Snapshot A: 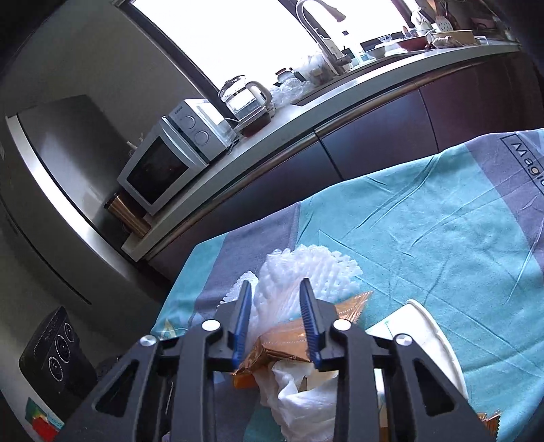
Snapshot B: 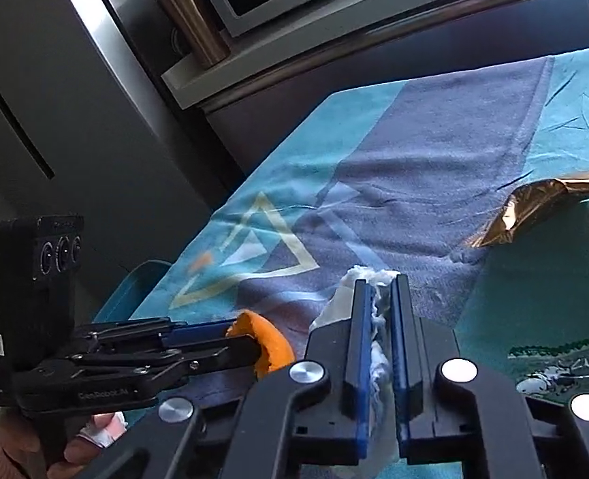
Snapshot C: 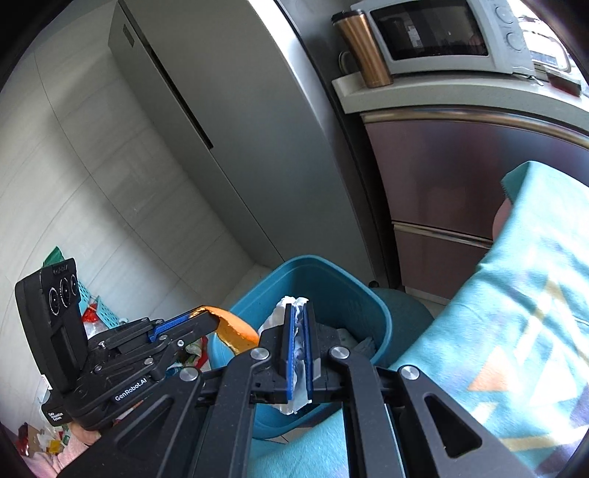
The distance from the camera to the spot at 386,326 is 8 inches.
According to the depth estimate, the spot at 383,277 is 31 inches from the camera.
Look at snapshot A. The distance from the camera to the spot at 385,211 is 8 inches.
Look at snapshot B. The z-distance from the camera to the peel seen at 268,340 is 9 inches.
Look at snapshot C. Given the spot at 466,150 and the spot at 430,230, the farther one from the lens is the spot at 430,230.
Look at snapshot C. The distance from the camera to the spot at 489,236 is 16 inches.
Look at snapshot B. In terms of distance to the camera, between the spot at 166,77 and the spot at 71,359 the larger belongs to the spot at 166,77.
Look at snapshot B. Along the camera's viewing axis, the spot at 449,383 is 3 inches out.
